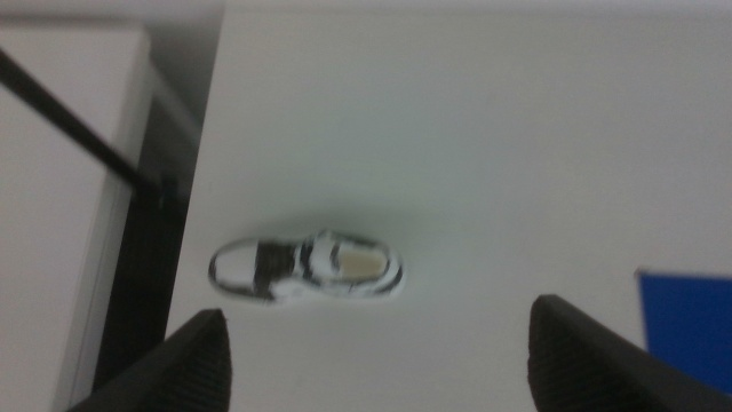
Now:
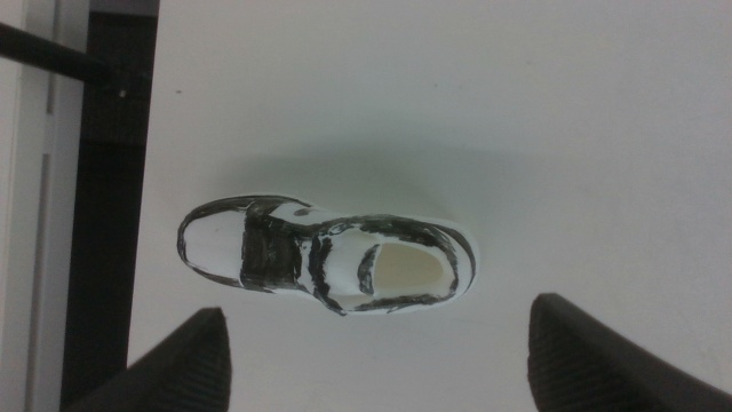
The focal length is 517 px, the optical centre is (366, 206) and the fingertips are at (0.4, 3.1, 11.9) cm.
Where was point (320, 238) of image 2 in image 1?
[306, 243]
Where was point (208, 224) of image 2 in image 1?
[231, 255]
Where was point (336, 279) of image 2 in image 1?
[317, 265]
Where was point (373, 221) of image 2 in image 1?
[337, 233]
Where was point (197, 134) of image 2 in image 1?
[221, 209]
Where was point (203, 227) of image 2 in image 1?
[227, 256]
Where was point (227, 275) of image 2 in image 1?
[243, 282]
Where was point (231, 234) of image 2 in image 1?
[246, 258]
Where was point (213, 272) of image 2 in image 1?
[233, 284]
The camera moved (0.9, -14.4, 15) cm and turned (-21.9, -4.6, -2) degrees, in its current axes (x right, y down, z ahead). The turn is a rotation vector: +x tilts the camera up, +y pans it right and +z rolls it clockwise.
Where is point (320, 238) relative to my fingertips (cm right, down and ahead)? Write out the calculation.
Match in image 1: (306, 243)
Lens distortion: small
Without the rotation = (306, 243) rotated by (21.9, 4.6, 2) degrees = (349, 39)
Disparity in y = 39 - 238 = -199 px
Pixels from centre = 39 - 206 = -167 px
Depth = (focal length * move down - pixels from centre * move ahead) / disparity = (517 * (-14.4) - (-167) * 15) / (-199) = (-7444.8 - (-2505)) / (-199) = -4939.8 / (-199) = 24.8 cm
Right of the camera = (x - centre x) * depth / focal length = (320 - 366) * 24.8 / 517 = -2.2 cm
Down from the camera = (y - centre y) * depth / focal length = (238 - 206) * 24.8 / 517 = 1.5 cm
Offset = (right, down, depth) - fingertips = (-2.2, 1.5, 24.8) - (0.4, 3.1, 11.9) = (-2.6, -1.6, 12.9) cm
Between the fingers? no
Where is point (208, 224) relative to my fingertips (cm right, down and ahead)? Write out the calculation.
Match in image 1: (231, 255)
Lens distortion: small
Without the rotation = (231, 255) rotated by (21.9, 4.6, 2) degrees = (272, 50)
Disparity in y = 50 - 224 = -174 px
Pixels from centre = 50 - 206 = -156 px
Depth = (focal length * move down - pixels from centre * move ahead) / disparity = (517 * (-14.4) - (-156) * 15) / (-174) = (-7444.8 - (-2340)) / (-174) = -5104.8 / (-174) = 29.3 cm
Right of the camera = (x - centre x) * depth / focal length = (208 - 366) * 29.3 / 517 = -9.0 cm
Down from the camera = (y - centre y) * depth / focal length = (224 - 206) * 29.3 / 517 = 1.0 cm
Offset = (right, down, depth) - fingertips = (-9.0, 1.0, 29.3) - (0.4, 3.1, 11.9) = (-9.4, -2.1, 17.4) cm
Between the fingers? no
